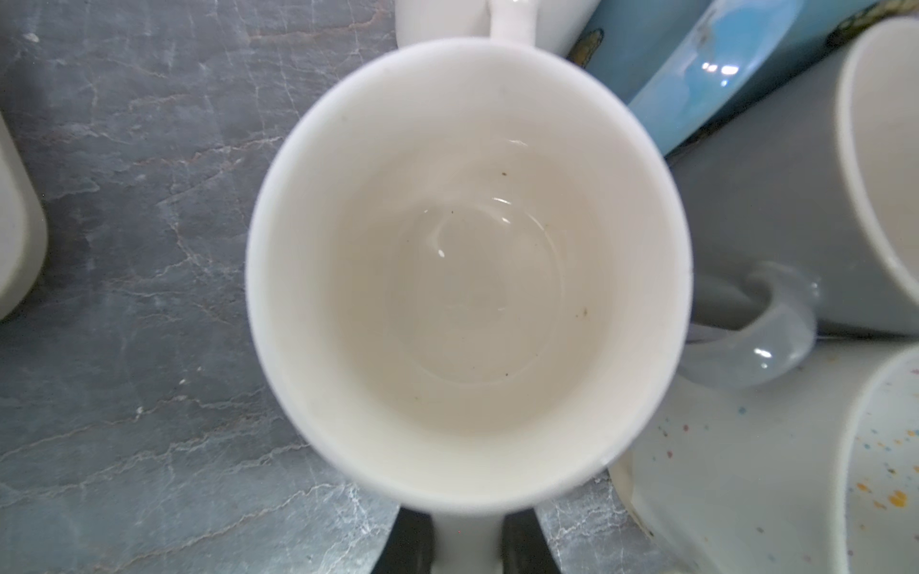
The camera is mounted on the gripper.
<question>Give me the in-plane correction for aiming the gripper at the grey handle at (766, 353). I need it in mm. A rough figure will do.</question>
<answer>Right by 75 millimetres, up by 37 millimetres</answer>
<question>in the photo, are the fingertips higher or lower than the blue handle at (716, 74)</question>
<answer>Lower</answer>
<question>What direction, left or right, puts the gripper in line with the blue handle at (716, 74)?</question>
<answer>Right</answer>
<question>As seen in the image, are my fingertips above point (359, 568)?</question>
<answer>Yes</answer>
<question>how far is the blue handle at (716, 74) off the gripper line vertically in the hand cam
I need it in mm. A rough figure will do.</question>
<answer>Up by 95 millimetres</answer>
